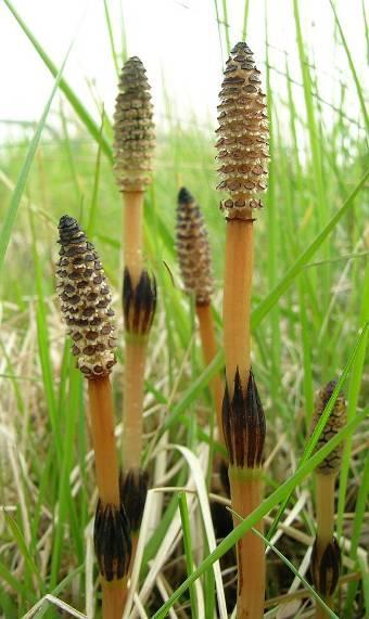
<question>What depth would a depth sensor at the camera report for the horsetail fertile stem at pixel (136, 273)? Use centimetres.</question>
<answer>From the lens, the horsetail fertile stem at pixel (136, 273) is about 20.9 centimeters away.</answer>
<question>The pale brown stem at pixel (105, 478) is how far from the camera? Use centimetres.</question>
<answer>Along the camera's viewing axis, the pale brown stem at pixel (105, 478) is 18.3 centimeters out.</answer>
<question>Relative to the camera, is the equisetum plant at pixel (238, 307) farther off than the spot at pixel (131, 330)? Reply YES or NO.</question>
<answer>NO</answer>
<question>Calculate the distance from the pale brown stem at pixel (105, 478) to the horsetail fertile stem at pixel (136, 273). Use centimetres.</question>
<answer>Between the pale brown stem at pixel (105, 478) and the horsetail fertile stem at pixel (136, 273), the distance is 4.6 centimeters.</answer>
<question>Find the depth of the spot at pixel (240, 340). Use centimetres.</question>
<answer>The spot at pixel (240, 340) sits 17.1 centimeters from the camera.</answer>
